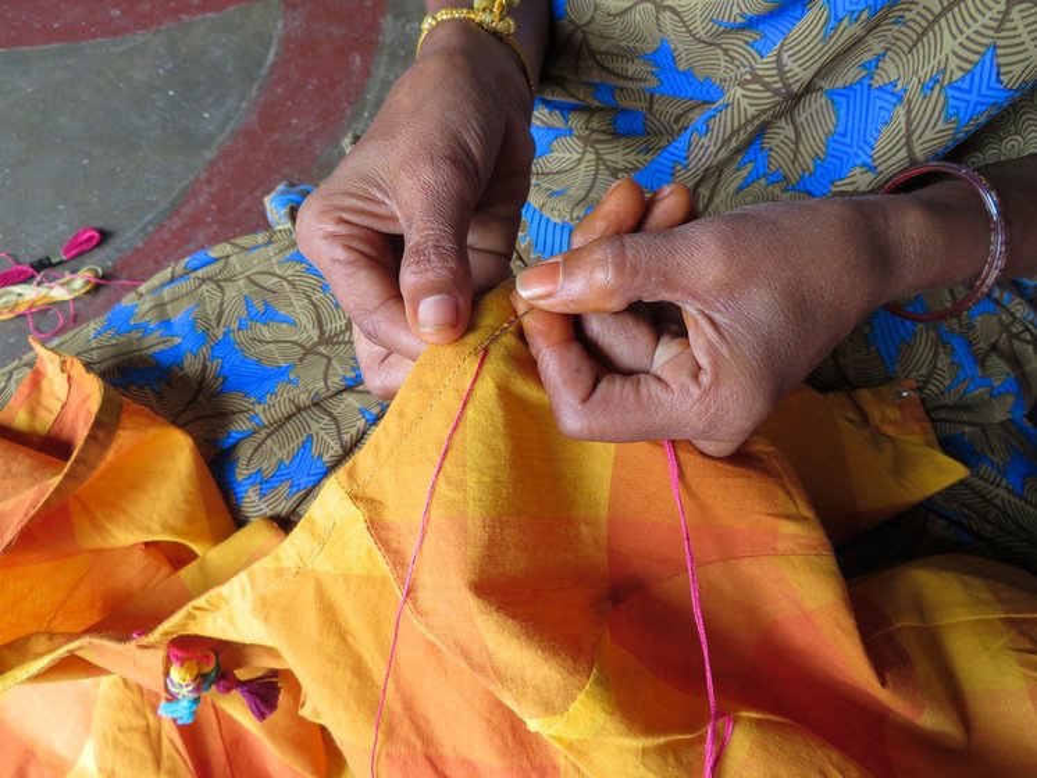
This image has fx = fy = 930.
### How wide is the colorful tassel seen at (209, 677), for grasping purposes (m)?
Something like 0.030 m.

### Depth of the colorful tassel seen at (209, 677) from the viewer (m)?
Its depth is about 0.370 m.

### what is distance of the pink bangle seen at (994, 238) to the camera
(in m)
Roughly 0.360 m from the viewpoint.

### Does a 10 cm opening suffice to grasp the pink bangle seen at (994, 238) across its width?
yes

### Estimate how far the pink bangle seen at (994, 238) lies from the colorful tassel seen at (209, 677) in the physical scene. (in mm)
~352 mm

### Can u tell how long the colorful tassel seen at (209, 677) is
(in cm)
4.6 cm end to end.

